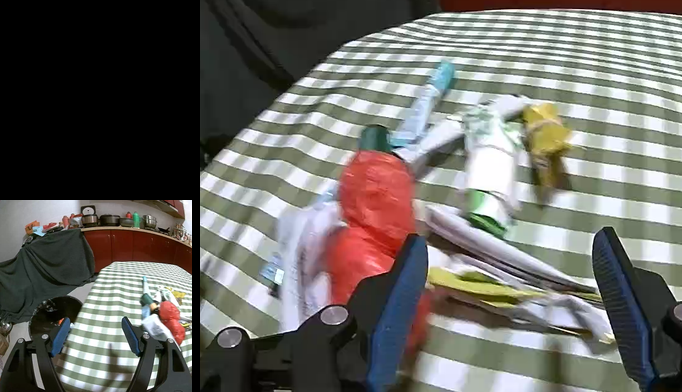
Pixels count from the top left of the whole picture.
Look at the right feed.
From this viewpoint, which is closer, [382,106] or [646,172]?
[646,172]

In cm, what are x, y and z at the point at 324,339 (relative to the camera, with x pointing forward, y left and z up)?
(7.5, 2.6, -3.1)

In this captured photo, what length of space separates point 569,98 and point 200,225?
0.29 metres

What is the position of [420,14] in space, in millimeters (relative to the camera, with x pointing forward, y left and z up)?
(1231, 91, 636)

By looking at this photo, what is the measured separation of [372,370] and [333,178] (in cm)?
19.1

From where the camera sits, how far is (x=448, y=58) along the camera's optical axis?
338 mm

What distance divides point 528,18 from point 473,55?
15.8 cm

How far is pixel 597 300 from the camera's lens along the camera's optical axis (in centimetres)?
14.7

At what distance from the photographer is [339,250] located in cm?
15.8

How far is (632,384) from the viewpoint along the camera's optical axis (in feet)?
0.44

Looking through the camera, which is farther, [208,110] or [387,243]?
[208,110]

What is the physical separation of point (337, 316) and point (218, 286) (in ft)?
0.53

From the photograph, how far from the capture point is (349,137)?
277 millimetres

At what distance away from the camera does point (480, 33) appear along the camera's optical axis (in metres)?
0.42

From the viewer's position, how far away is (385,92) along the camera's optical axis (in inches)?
12.21

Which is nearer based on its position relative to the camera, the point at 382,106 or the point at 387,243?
the point at 387,243

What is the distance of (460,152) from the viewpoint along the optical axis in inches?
9.76
